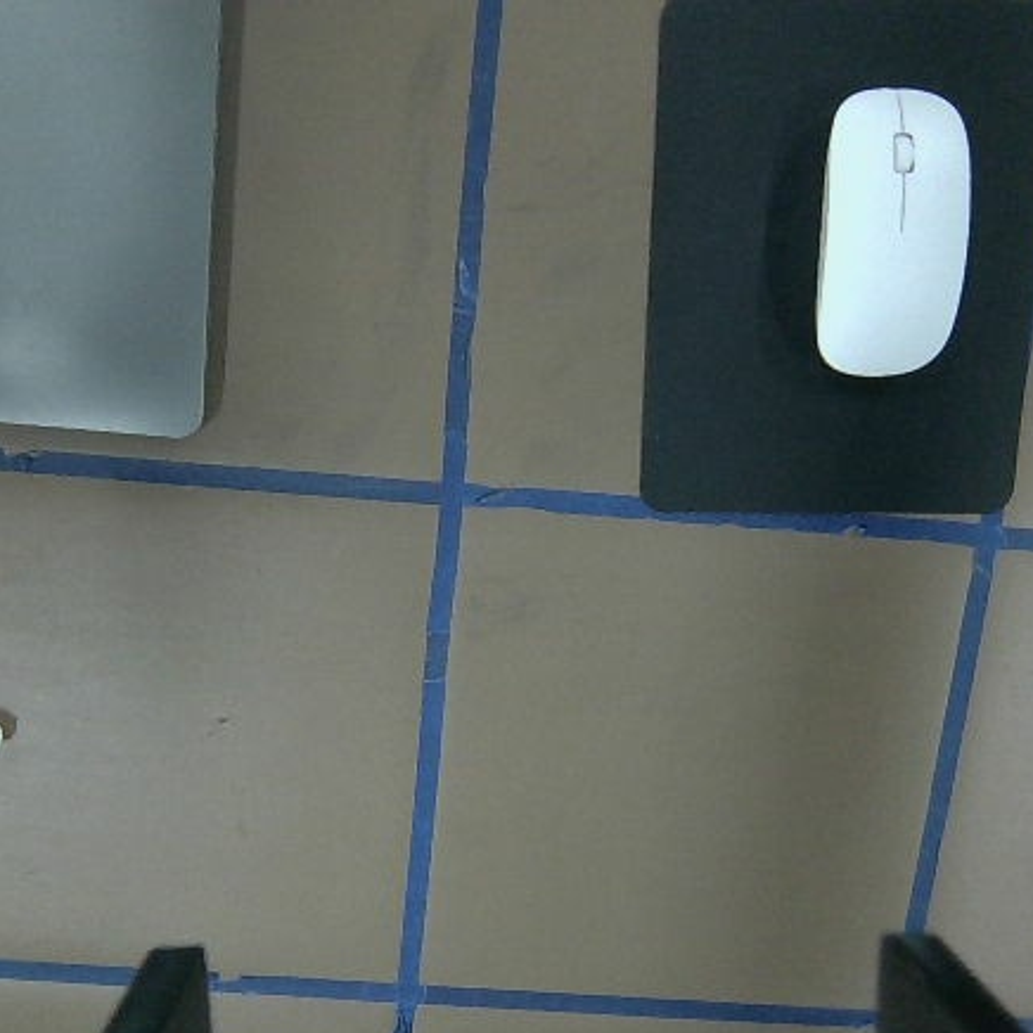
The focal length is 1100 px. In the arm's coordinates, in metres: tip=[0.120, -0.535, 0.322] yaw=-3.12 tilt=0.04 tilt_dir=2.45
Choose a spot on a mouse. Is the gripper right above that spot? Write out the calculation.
Mouse: at (894, 223)
Going straight down, the gripper lands at: (462, 599)
Gap right in the image ≈ 0.170 m
Gap up in the image ≈ 0.148 m
Image right, in the arm's axes = (cos(yaw), sin(yaw)) = (cos(-3.12), sin(-3.12)) = (-1.000, -0.022)
Image up, in the arm's axes = (-sin(yaw), cos(yaw)) = (0.022, -1.000)
Move = gap right · image right + gap up · image up = 0.170 · (-1.000, -0.022) + 0.148 · (0.022, -1.000) = (-0.167, -0.152) m
New position = tip + move = (0.120, -0.535) + (-0.167, -0.152) = (-0.047, -0.687) m
Length of the move = √((-0.167)² + (-0.152)²) = 0.226 m
Lined up (within 0.02 m)? 0.226 ≥ 0.02, so no
